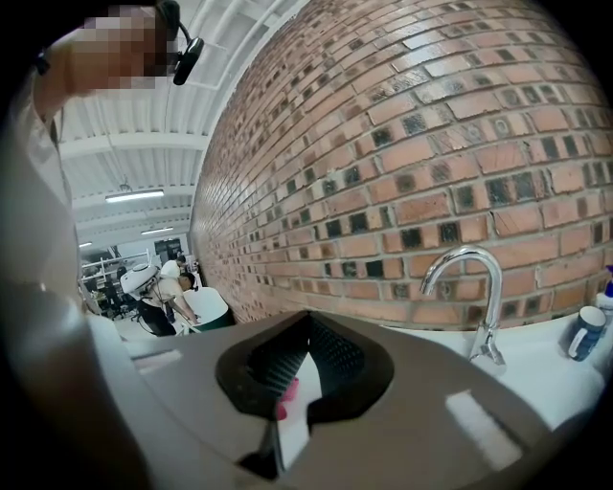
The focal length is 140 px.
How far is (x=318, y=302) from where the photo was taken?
504 mm

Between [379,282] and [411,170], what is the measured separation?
0.891ft

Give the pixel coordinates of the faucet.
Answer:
(495,288)

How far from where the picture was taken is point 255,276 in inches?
33.18

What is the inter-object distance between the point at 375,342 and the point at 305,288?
0.500 meters

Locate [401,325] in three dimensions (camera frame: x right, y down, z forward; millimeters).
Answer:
(244, 218, 308)

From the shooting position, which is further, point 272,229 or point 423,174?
point 272,229

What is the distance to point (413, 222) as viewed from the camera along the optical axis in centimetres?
26.6

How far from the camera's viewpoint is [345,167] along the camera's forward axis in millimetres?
349

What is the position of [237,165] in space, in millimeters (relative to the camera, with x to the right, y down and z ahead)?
(-449, -491, 797)

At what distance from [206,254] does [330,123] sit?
256.3 cm

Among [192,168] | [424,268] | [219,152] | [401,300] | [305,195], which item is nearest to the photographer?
[424,268]

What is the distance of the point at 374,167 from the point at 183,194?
414.4 centimetres

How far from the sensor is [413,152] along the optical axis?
23.5 cm

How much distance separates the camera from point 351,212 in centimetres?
36.2

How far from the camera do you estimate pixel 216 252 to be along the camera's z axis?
1.488 meters

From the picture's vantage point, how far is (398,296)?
0.308m

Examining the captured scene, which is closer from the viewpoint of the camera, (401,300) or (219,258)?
(401,300)
